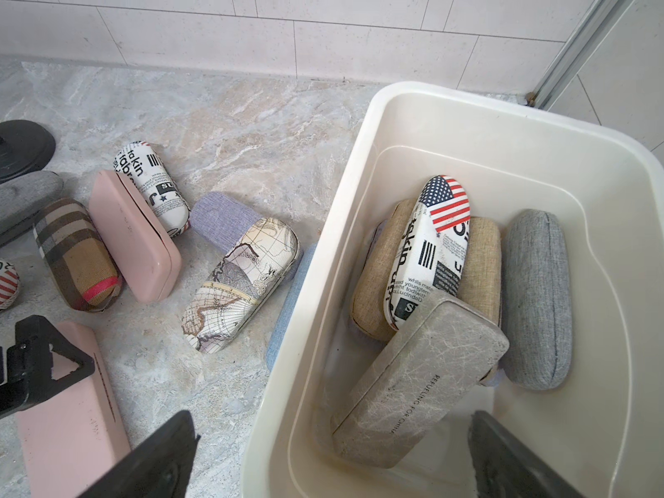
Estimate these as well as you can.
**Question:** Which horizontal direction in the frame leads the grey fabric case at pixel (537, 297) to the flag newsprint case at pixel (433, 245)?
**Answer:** Left.

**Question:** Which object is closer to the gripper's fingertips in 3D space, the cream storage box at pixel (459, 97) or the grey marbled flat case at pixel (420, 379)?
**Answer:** The grey marbled flat case.

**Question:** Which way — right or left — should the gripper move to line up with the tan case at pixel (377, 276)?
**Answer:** Right.

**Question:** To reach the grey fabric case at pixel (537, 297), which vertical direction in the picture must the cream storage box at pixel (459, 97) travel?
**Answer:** Down.

